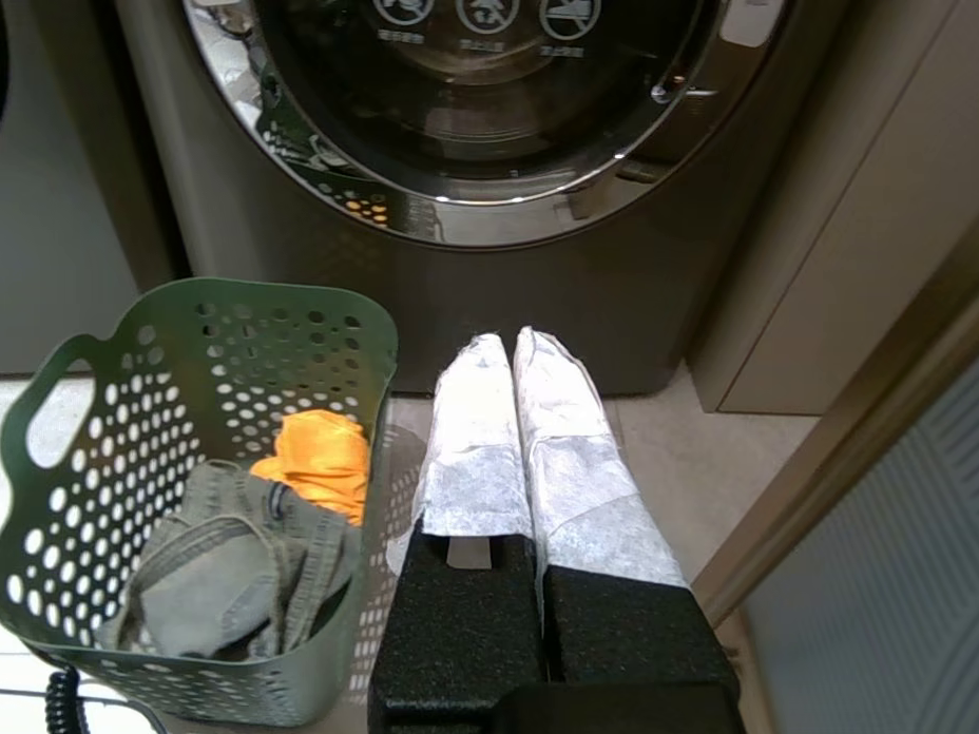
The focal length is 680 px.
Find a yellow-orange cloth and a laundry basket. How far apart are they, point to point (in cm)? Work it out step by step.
Yellow-orange cloth: at (318, 462), depth ≈ 78.4 cm
Laundry basket: at (228, 354), depth ≈ 77.8 cm
Difference across the image ≈ 16.0 cm
Depth difference = 78.4 - 77.8 = 0.6 cm
Distance = sqrt(difference across the image^2 + depth difference^2) = sqrt(16.0^2 + 0.6^2) = 16.0 cm
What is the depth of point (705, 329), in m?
1.005
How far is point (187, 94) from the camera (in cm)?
66.2
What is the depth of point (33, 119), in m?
0.693
